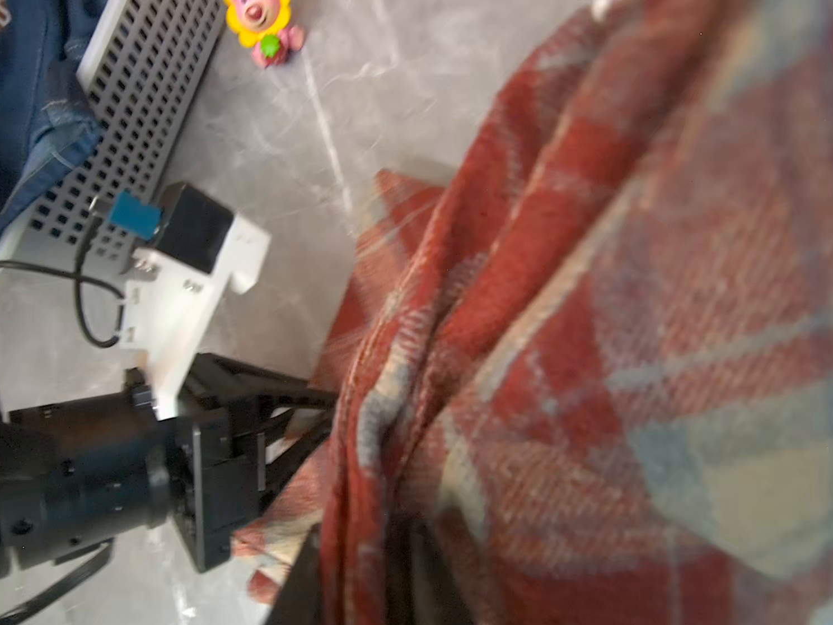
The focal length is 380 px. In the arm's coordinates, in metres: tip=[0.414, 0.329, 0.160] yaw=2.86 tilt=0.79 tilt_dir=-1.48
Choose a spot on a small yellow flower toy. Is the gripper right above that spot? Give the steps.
Small yellow flower toy: at (274, 26)
Going straight down, the gripper lands at: (363, 540)
Offset right in the image ≈ -0.118 m
Offset up in the image ≈ 0.328 m
Image right, in the arm's axes = (cos(yaw), sin(yaw)) = (cos(2.86), sin(2.86)) = (-0.961, 0.278)
Image up, in the arm's axes = (-sin(yaw), cos(yaw)) = (-0.278, -0.961)
Move = offset right × image right + offset up × image up = -0.118 × (-0.961, 0.278) + 0.328 × (-0.278, -0.961) = (0.022, -0.348) m
Target = tip + move = (0.414, 0.329) + (0.022, -0.348) = (0.436, -0.019) m
Length of the move = √(0.022² + (-0.348)²) = 0.349 m
Lined up (within 0.02 m)? 0.349 ≥ 0.02, so no
